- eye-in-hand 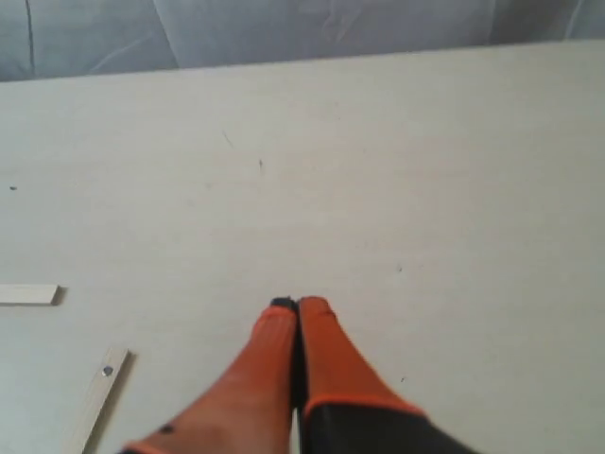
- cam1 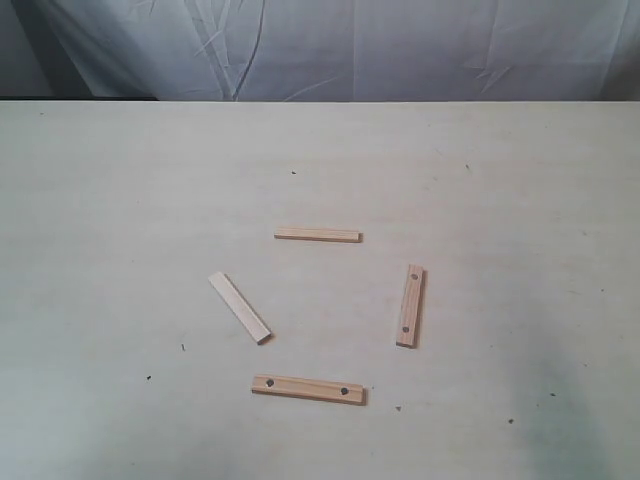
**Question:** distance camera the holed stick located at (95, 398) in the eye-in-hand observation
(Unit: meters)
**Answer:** 0.349 metres.

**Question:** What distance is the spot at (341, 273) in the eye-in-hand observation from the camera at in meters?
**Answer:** 0.394 metres.

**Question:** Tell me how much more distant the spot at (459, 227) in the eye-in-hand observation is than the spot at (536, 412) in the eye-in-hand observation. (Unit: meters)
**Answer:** 0.098 metres.

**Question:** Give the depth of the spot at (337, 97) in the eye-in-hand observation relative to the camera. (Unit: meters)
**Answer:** 0.540 metres.

